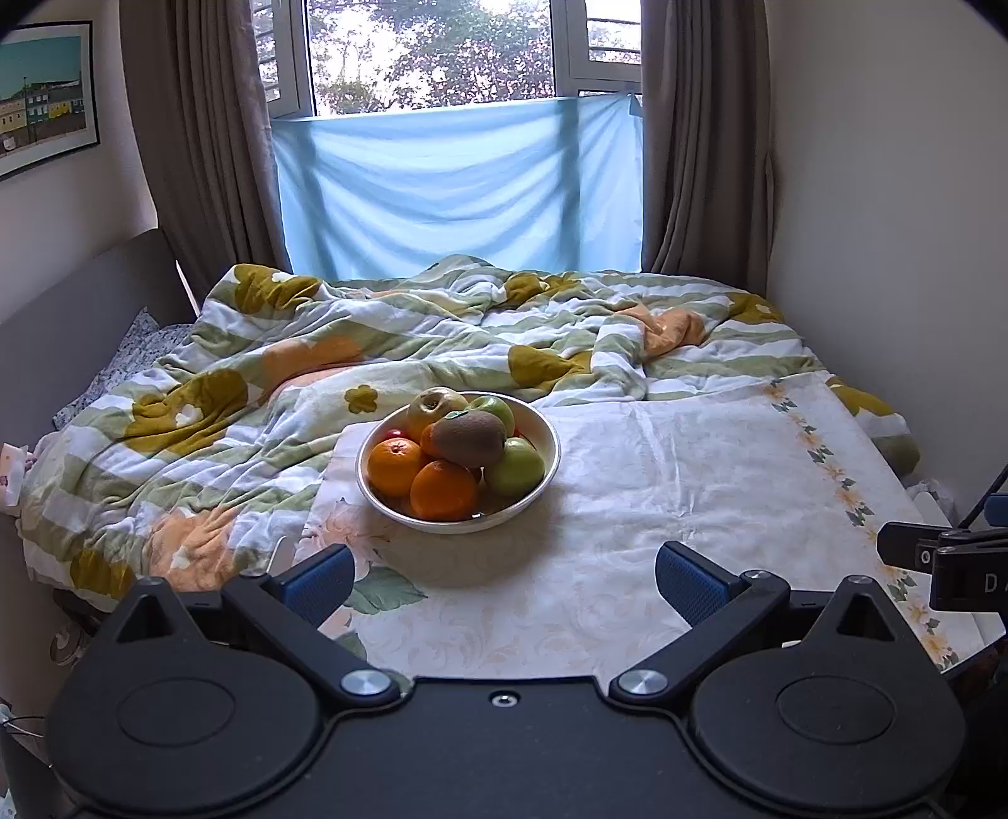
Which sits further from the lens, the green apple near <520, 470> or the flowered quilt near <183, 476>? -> The flowered quilt
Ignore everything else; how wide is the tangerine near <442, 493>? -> 0.06 meters
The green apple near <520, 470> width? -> 0.05 meters
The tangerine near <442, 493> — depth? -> 0.39 meters
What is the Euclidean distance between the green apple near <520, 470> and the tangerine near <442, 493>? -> 0.07 meters
